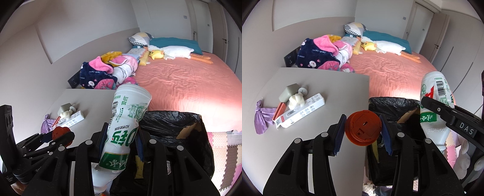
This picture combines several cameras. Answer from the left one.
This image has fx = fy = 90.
is the camera less than 70 cm away from the bin seen at <174, 120>
Yes.

Distance of the white bottle seen at <125, 128> from the lens (cm)? A rough figure will do.
9 cm.

camera to the surface at <94, 107> longer than camera to the surface at <178, 89>?
No.

In terms of distance to the camera, which is greater: the surface at <111, 43> or the surface at <132, 107>?
The surface at <111, 43>.

What's the z-distance of the surface at <131, 108> from the camera (cm)? A rough figure will do.
10 cm.

Looking at this photo, what's the depth of the surface at <89, 67> (cm)? A rough figure will do.
60 cm.

